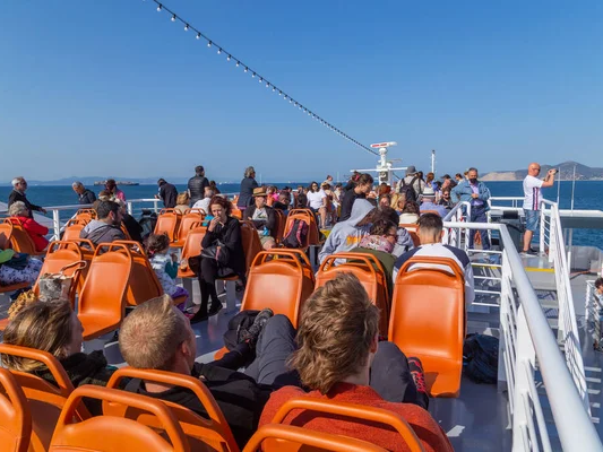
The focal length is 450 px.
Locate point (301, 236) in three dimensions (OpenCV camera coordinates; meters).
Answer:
(0.00, 0.16, 6.59)

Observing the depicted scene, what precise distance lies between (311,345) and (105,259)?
2.73 m

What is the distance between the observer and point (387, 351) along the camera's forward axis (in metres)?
2.03

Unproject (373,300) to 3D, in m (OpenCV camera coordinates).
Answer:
(0.47, 0.48, 2.92)

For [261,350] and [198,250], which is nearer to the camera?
[261,350]

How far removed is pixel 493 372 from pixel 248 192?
21.3ft

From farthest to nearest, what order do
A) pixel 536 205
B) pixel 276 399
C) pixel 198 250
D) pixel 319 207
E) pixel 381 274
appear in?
pixel 319 207 > pixel 536 205 > pixel 198 250 > pixel 381 274 > pixel 276 399

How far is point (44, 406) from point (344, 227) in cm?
344

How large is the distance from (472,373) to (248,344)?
1.58 m

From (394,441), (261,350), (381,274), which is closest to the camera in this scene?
(394,441)

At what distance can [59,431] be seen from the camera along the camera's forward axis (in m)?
1.28

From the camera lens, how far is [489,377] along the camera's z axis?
2996mm

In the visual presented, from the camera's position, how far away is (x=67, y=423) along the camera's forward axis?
1.31m

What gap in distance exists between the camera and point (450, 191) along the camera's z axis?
8.93 metres

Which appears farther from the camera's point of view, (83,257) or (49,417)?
(83,257)

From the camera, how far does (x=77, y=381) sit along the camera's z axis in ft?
5.71

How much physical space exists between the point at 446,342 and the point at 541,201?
5.63 m

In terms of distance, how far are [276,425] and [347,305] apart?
0.51m

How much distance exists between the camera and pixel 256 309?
324cm

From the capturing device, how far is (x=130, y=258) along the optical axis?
3443 mm

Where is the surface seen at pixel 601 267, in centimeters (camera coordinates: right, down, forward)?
(1004, 138, 1470)

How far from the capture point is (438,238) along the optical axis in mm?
3265

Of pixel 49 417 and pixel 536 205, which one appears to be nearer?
pixel 49 417
